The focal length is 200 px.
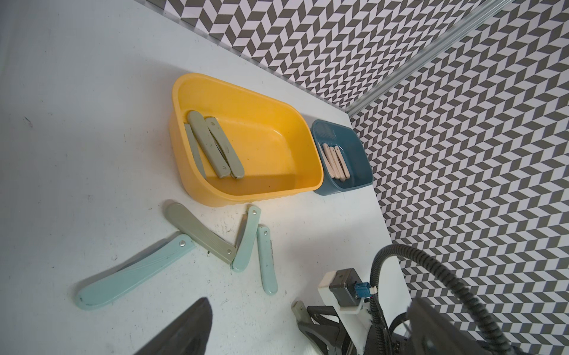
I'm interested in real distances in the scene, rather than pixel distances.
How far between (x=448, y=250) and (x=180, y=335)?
32.41 inches

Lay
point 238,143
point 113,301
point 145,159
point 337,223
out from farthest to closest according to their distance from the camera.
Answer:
point 337,223, point 238,143, point 145,159, point 113,301

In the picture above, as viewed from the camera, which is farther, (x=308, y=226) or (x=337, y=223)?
(x=337, y=223)

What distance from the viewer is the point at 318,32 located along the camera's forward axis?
48.1 centimetres

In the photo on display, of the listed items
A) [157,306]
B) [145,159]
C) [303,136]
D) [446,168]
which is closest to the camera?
[157,306]

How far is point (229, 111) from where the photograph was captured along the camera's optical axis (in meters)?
0.342

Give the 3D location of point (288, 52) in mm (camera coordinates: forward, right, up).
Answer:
(507, -20, 319)

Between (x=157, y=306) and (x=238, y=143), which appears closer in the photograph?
(x=157, y=306)

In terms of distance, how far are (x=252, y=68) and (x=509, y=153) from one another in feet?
2.343

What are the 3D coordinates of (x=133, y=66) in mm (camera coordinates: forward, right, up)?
(275, -226, 156)

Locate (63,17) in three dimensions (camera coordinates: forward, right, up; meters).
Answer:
(0.238, -0.277, 0.188)

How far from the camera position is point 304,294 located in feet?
1.167

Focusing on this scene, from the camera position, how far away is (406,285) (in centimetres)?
67.1

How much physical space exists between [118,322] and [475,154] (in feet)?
2.763

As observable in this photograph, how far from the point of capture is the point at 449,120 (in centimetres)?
63.3

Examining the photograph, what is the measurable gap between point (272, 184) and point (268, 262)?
0.133 m

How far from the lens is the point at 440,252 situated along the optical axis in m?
0.682

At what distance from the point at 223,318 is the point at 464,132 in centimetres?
77.0

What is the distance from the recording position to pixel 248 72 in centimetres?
44.0

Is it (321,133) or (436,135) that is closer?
(321,133)

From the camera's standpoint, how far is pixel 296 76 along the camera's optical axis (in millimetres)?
587

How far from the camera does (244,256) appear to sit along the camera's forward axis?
292 mm

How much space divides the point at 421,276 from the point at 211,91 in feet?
2.699
